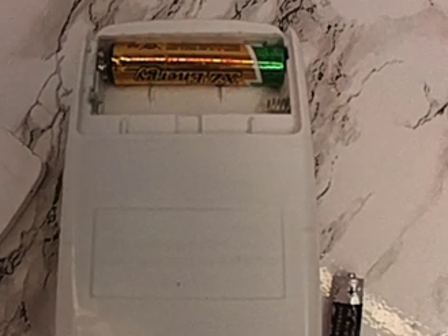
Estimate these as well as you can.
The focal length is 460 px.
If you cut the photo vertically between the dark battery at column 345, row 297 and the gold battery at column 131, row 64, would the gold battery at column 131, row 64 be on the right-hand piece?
No
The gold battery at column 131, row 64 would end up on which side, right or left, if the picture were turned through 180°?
Right
